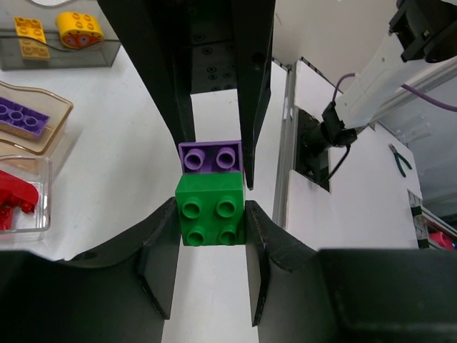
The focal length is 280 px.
Tell me the actual length of the purple plastic brick @ column 202, row 157. Round it. Say it as you would aloud.
Answer: Three centimetres.
Camera-to-green plastic brick @ column 210, row 199 range? Round it. Say it as you would aloud.
Answer: Thirteen centimetres.
is the green plastic brick @ column 210, row 199 thinner than 5 centimetres across
Answer: Yes.
